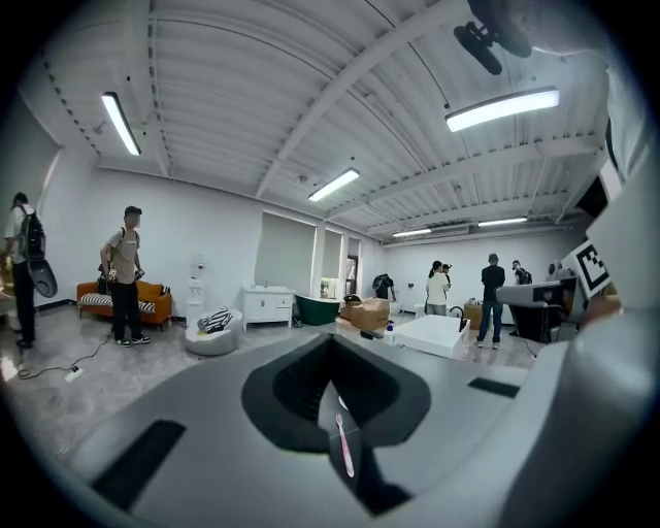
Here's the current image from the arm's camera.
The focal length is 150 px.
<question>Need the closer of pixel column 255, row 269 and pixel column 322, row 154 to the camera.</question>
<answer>pixel column 322, row 154</answer>
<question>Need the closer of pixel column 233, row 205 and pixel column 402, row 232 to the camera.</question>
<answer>pixel column 233, row 205</answer>
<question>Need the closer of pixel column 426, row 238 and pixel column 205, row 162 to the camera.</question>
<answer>pixel column 205, row 162</answer>
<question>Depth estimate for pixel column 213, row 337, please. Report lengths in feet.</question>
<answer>4.9</answer>
